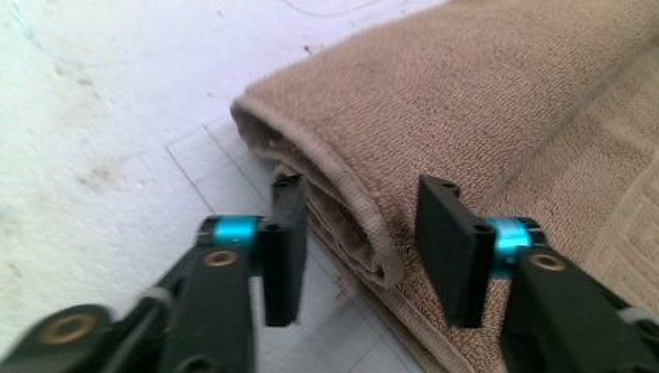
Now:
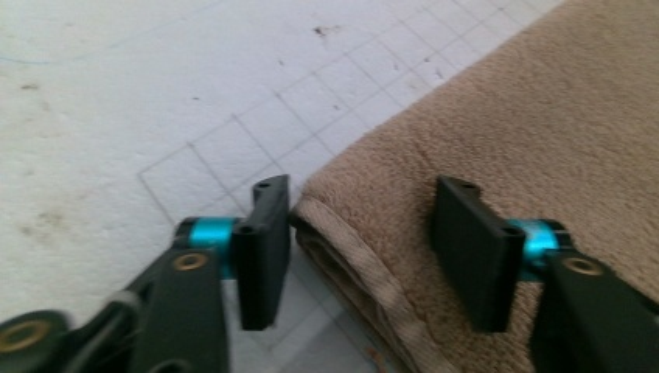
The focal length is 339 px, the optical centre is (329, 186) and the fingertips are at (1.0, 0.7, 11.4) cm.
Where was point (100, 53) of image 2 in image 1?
[137, 60]
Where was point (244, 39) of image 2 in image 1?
[249, 53]
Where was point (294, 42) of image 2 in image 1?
[288, 57]
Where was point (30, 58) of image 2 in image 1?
[85, 62]
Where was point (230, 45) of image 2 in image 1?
[237, 57]
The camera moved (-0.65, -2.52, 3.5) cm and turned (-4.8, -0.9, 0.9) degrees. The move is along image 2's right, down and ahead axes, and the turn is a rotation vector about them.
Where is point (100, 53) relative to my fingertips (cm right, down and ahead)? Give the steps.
In image 1: (137, 60)
Lens distortion: small
Without the rotation = (137, 60) rotated by (4.8, 0.9, -0.9) degrees = (135, 31)
Parallax in x = 135 − 100 = 35 px
Pixels from centre = 135 − 329 = -194 px
Depth = (focal length × move right − pixels from centre × move ahead) / parallax = (339 × (-0.65) − (-194) × 3.5) / 35 = (-220.35 − (-679)) / 35 = 458.65 / 35 = 13.1 cm
Right of the camera ≈ -9.0 cm
Down from the camera ≈ -5.2 cm
From the fingertips = (right, down, depth) − fingertips = (-9.0, -5.2, 13.1) − (1.0, 0.7, 11.4) = (-10.0, -5.9, 1.7) cm
Between the fingers? no
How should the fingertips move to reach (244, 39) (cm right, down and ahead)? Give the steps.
In image 1: (249, 53)
Lens distortion: small
Without the rotation = (249, 53) rotated by (4.8, 0.9, -0.9) degrees = (249, 21)
Parallax in y = 21 − 39 = -18 px
Pixels from centre = 21 − 186 = -165 px
Depth = (focal length × move down − pixels from centre × move ahead) / parallax = (339 × (-2.52) − (-165) × 3.5) / (-18) = (-854.28 − (-577.5)) / (-18) = -276.78 / (-18) = 15.4 cm
Right of the camera = (x − centre x) × depth / focal length = (244 − 329) × 15.4 / 339 = -3.9 cm
Down from the camera = (y − centre y) × depth / focal length = (39 − 186) × 15.4 / 339 = -6.7 cm
From the fingertips = (right, down, depth) − fingertips = (-3.9, -6.7, 15.4) − (1.0, 0.7, 11.4) = (-4.9, -7.4, 4.0) cm
Between the fingers? no
